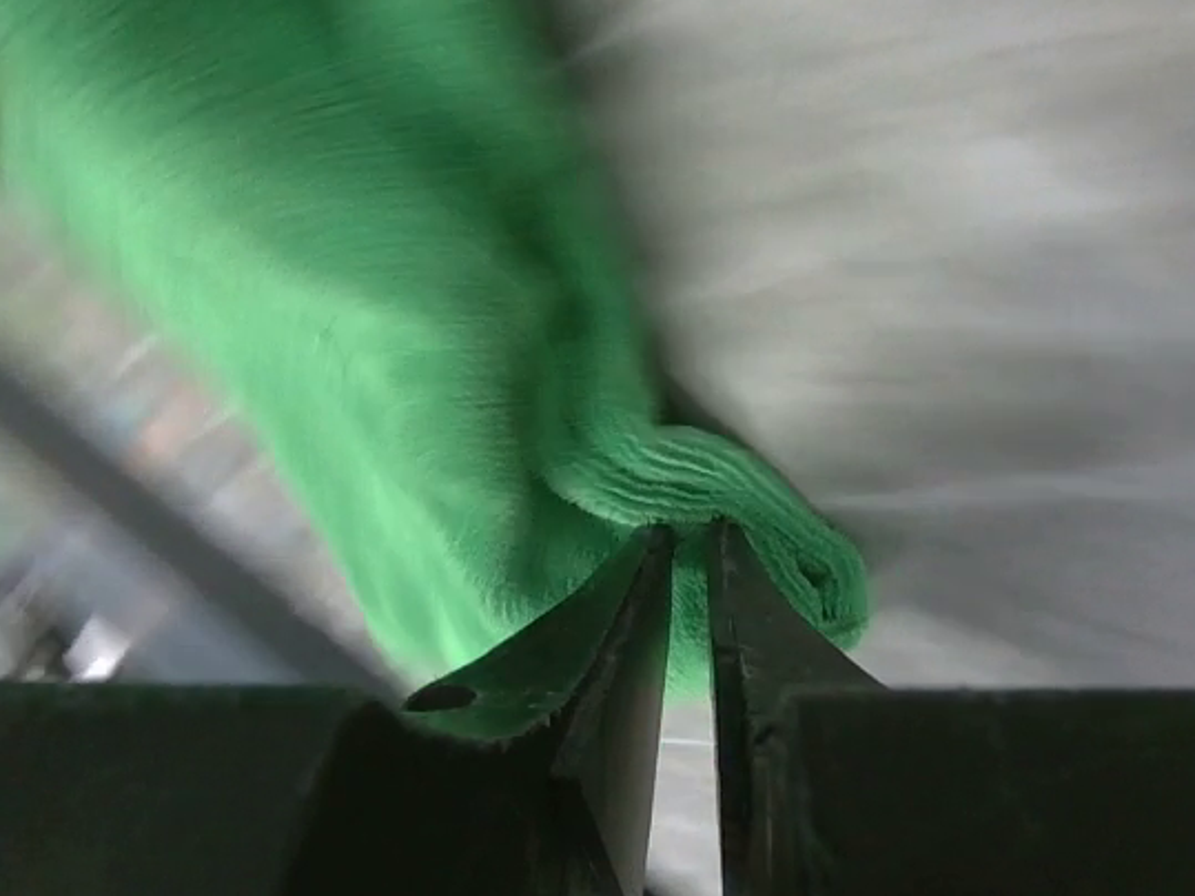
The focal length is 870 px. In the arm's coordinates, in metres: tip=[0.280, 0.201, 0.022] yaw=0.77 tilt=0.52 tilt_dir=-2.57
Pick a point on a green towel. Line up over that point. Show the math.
Green towel: pixel (289, 114)
Spot straight below the gripper: (688, 536)
Error right in the picture: about -0.078 m
Error up in the picture: about 0.056 m
Picture right, in the arm's axes = (cos(yaw), sin(yaw)) = (cos(0.77), sin(0.77)) = (0.718, 0.696)
Picture up, in the arm's axes = (-sin(yaw), cos(yaw)) = (-0.696, 0.718)
Move = error right * picture right + error up * picture up = -0.078 * (0.718, 0.696) + 0.056 * (-0.696, 0.718) = (-0.095, -0.014) m
New position = tip + move = (0.280, 0.201) + (-0.095, -0.014) = (0.185, 0.187) m
Distance to move = sqrt((-0.095)^2 + (-0.014)^2) = 0.096 m
Lined up already (within 0.02 m)? 0.096 >= 0.02, so no
